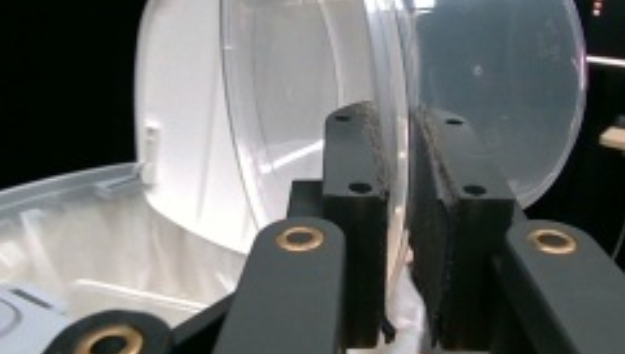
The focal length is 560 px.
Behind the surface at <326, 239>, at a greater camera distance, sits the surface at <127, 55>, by 123.1 centimeters.
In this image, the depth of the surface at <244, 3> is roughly 19.7 centimeters.
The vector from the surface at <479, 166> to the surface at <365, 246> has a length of 2.1 centimeters.
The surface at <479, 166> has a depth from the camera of 8.3 centimeters.
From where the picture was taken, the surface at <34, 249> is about 29.8 centimeters away.
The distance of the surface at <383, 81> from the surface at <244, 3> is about 11.6 centimeters.
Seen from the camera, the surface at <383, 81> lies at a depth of 9.6 centimeters.
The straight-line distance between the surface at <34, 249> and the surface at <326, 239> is 26.7 centimeters.
